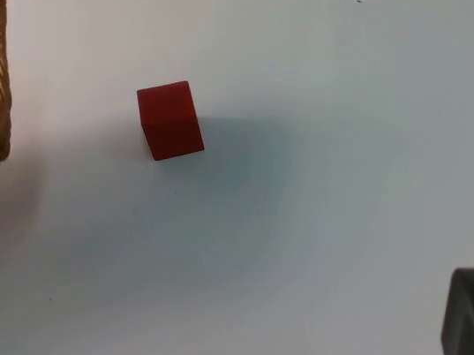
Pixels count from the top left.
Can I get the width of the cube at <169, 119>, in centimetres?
Approximately 4.8 cm.
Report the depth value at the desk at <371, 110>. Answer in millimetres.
Approximately 542 mm.
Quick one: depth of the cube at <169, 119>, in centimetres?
Approximately 48.0 cm.
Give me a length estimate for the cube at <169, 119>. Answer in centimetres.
Approximately 6.7 cm.
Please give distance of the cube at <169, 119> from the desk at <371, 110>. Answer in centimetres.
Approximately 20.0 cm.
